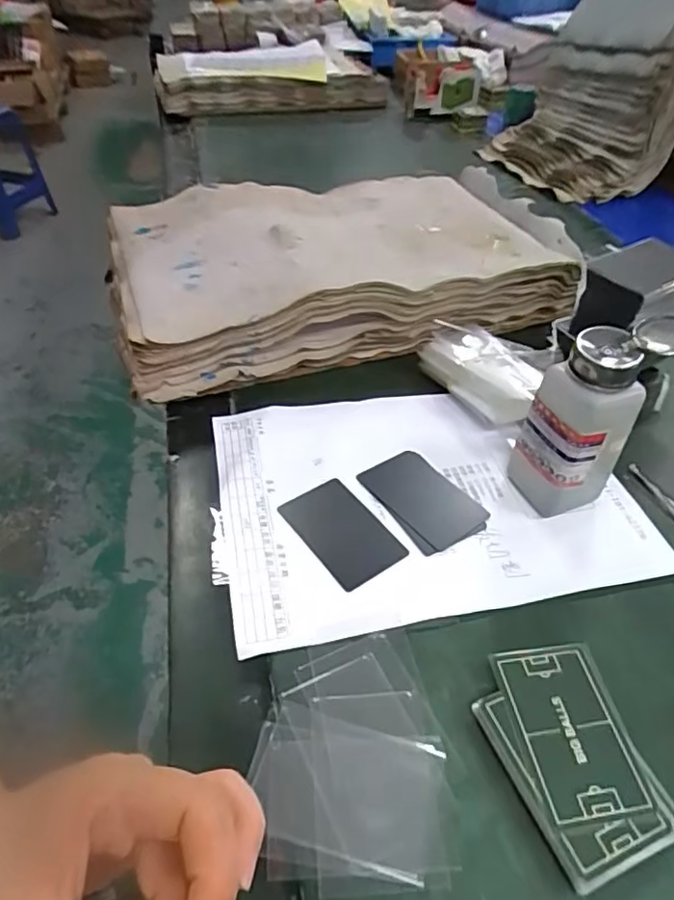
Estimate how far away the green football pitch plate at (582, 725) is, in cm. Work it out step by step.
Edges: (539, 649), (607, 819)
Real size ≈ 9.4 cm
Size in pixels = √((607 - 539)² + (819 - 649)²) = 183 px
Focal length ≈ 580 px
Depth = focal length × real size / size in pixels = 580 × 9.4 / 183 = 29.8 cm
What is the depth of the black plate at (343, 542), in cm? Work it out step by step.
Edges: (308, 491), (379, 574)
Real size ≈ 7.5 cm
Size in pixels = √((379 - 308)² + (574 - 491)²) = 109 px
Depth = focal length × real size / size in pixels = 580 × 7.5 / 109 = 39.9 cm
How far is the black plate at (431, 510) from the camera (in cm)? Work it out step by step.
Edges: (389, 459), (462, 540)
Real size ≈ 8.0 cm
Size in pixels = √((462 - 389)² + (540 - 459)²) = 109 px
Depth = focal length × real size / size in pixels = 580 × 8.0 / 109 = 42.6 cm
